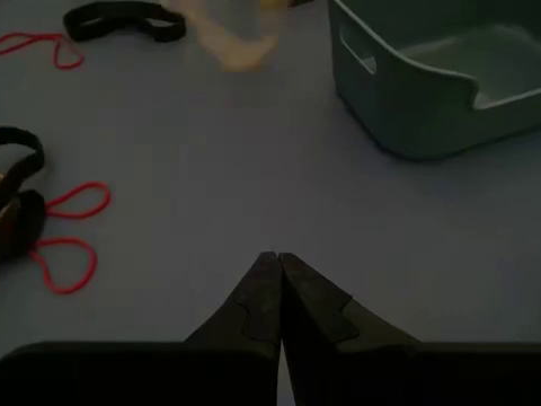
Looking at this photo, what's the depth of the point at <301, 283>? A rough figure will do. Answer in a sentence. -> I'd say 83 mm.
For this image, is the camera closer to the point at <90, 226> or not, when compared with the point at <409, 323>? Reply YES or NO. -> NO.
Quick one: depth of the point at <253, 208>? A rough figure will do. Answer in a sentence. -> The point at <253, 208> sits about 238 mm away.
Depth reading at the point at <505, 167>? A rough figure will do. Tell me briefly. -> Somewhere near 250 mm.
Estimate the distance from the camera to the point at <537, 246>. A rough figure will do. Answer in a sentence. -> I'd estimate 214 mm.
depth of the point at <307, 193>
A rough figure will do. Answer in a sentence. -> It's roughly 244 mm from the lens.
